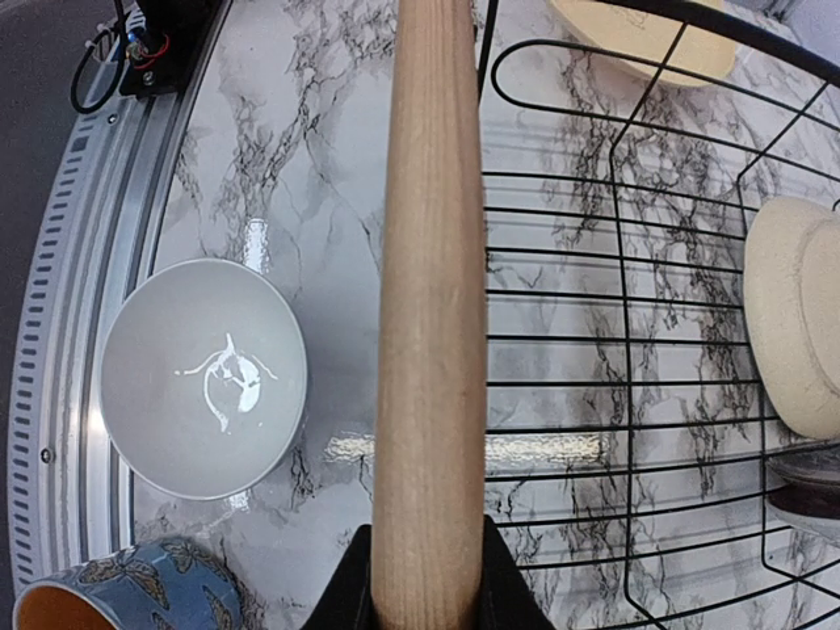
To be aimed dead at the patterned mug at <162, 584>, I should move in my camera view down.
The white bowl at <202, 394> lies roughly 7.9 inches from the fingertips.
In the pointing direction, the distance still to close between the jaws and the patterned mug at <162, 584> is 1.2 inches.
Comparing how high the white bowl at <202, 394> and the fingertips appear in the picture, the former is higher.
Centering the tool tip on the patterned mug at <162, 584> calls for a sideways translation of 4.8 inches left.
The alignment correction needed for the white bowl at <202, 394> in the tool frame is 5.0 inches left and 2.7 inches down.
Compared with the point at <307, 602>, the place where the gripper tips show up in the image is higher.
